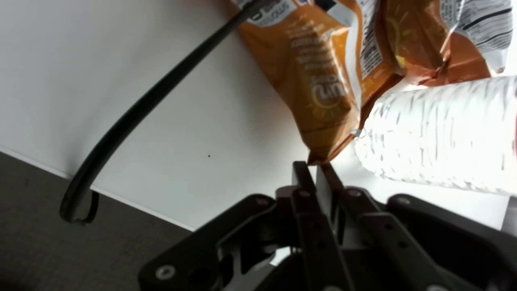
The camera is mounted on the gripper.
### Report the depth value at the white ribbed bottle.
15.9 centimetres.

